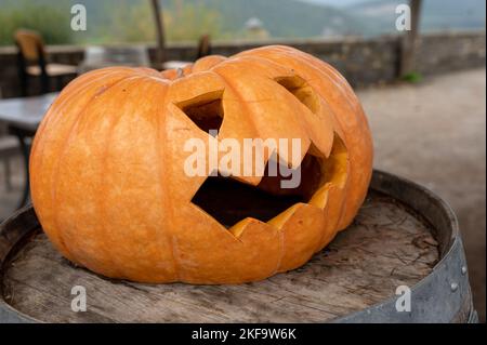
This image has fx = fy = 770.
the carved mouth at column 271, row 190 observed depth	44.1 in
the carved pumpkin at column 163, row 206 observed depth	35.2 in
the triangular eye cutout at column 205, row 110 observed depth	40.6 in
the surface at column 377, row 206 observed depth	44.0 in
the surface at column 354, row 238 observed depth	39.9 in
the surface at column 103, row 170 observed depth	35.5 in
